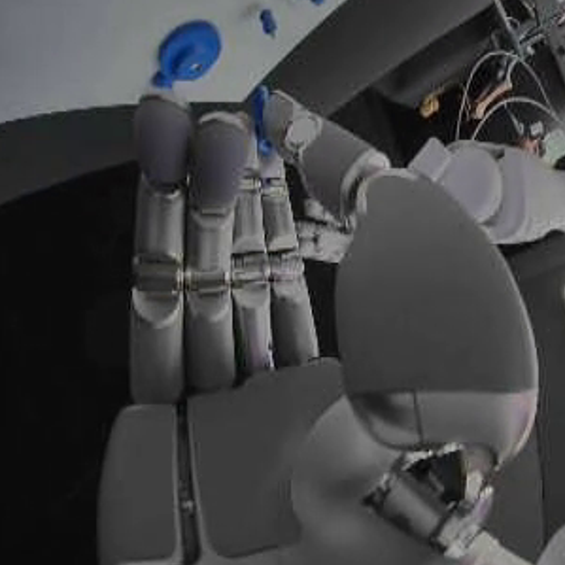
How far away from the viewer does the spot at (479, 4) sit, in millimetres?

Depth: 293 mm.

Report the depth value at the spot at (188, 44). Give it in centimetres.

The camera is 17.4 cm from the spot at (188, 44).

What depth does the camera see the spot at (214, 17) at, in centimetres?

Looks like 17.1 cm.

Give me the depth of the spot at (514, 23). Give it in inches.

27.8 in from the camera.

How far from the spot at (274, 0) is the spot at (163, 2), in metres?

The distance is about 0.110 m.

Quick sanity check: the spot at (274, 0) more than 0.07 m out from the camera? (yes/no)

Yes.

